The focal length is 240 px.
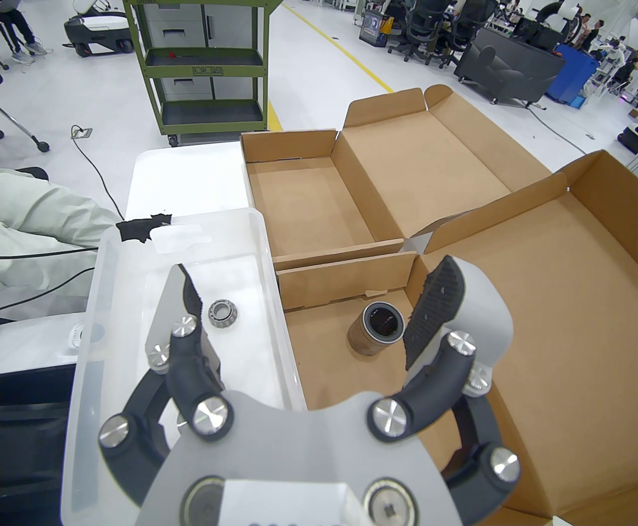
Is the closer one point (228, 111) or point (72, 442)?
point (72, 442)

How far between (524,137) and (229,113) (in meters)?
2.788

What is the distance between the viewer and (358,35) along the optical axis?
3.510 metres

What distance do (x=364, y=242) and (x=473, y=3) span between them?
3978 mm

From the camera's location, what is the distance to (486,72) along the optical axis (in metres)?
2.552

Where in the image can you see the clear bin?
[271, 260]

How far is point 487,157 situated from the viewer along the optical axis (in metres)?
0.407

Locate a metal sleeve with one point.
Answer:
[376, 329]

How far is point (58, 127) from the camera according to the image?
1484 millimetres

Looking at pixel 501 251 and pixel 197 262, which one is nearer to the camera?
pixel 501 251

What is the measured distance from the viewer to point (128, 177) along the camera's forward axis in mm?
1294

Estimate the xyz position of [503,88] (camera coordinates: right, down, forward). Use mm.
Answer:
(2193, -1854, 2487)

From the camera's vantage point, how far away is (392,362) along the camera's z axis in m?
0.316

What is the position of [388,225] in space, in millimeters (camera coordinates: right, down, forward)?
(128, -44, 389)

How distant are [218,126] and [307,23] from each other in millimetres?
3600

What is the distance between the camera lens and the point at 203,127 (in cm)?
143.5

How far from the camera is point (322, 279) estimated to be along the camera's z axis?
1.055ft

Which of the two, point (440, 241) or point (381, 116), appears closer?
point (440, 241)

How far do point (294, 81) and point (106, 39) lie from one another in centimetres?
195.1
